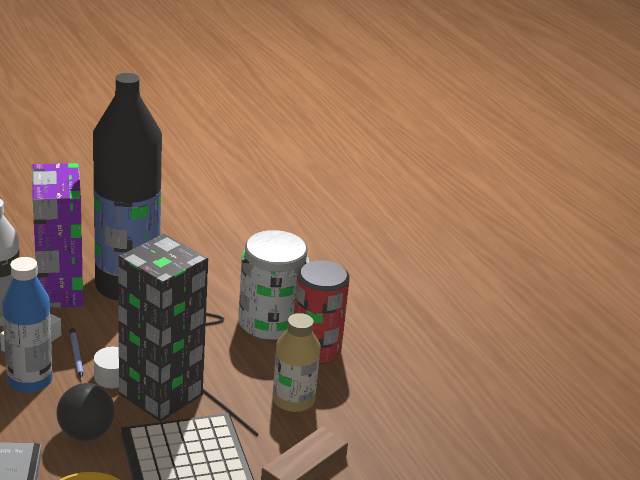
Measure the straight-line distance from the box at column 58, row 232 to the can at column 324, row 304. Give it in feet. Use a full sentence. Measured point to point, the box at column 58, row 232 and the can at column 324, row 304 are 1.2 ft apart.
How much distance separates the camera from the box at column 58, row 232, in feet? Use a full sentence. Seen from the camera, the box at column 58, row 232 lies at a depth of 5.3 ft.
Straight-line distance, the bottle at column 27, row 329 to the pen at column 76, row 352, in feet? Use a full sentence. From the bottle at column 27, row 329 to the pen at column 76, row 352 it is 0.4 ft.
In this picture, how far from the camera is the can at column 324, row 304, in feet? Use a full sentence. Measured from the camera, the can at column 324, row 304 is 5.1 ft away.
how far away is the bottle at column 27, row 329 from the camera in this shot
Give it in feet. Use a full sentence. In this image, the depth of the bottle at column 27, row 329 is roughly 4.8 ft.
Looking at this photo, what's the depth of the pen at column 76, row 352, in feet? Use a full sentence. Along the camera's viewing axis, the pen at column 76, row 352 is 5.2 ft out.
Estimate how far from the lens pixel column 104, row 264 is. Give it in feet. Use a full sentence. The distance from the camera to pixel column 104, row 264 is 5.5 ft.
